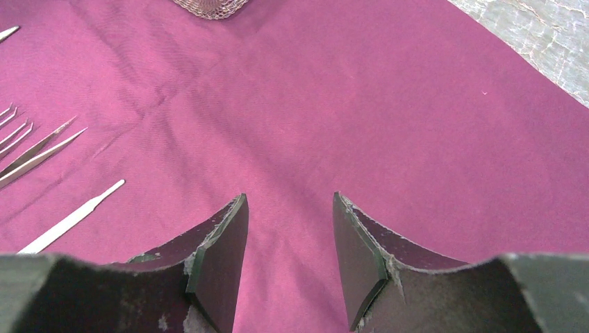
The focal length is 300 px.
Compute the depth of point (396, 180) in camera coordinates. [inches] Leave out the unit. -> 10.5
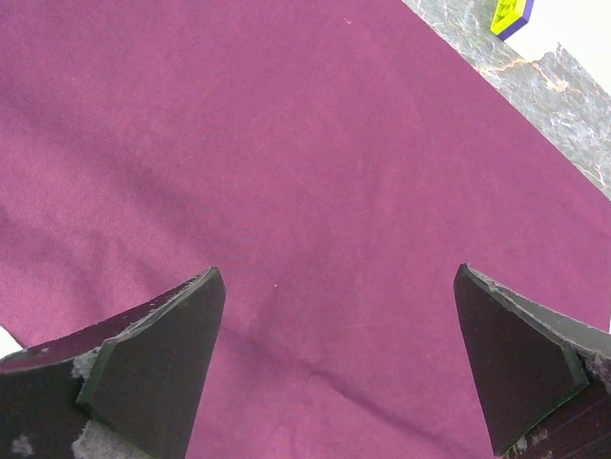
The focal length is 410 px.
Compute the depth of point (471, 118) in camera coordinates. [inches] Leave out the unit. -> 14.1
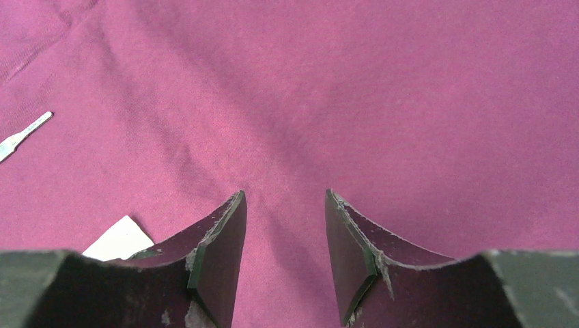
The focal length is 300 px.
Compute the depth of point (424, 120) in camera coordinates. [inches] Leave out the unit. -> 7.7
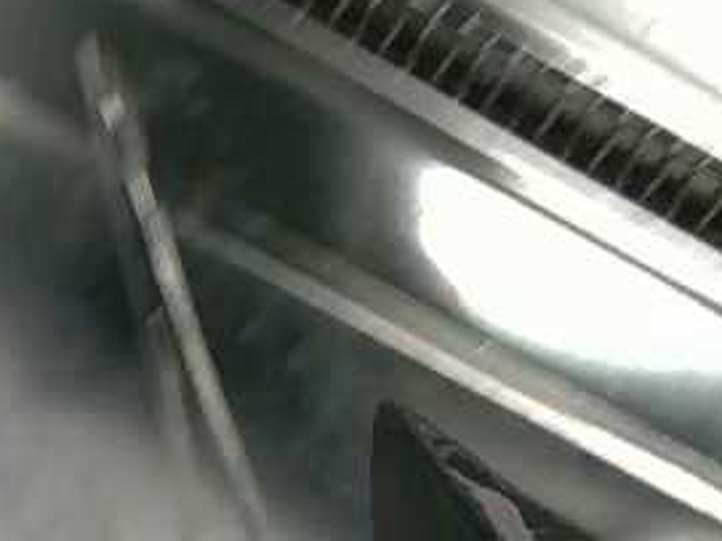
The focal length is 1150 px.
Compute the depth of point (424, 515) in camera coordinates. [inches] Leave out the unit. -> 4.6
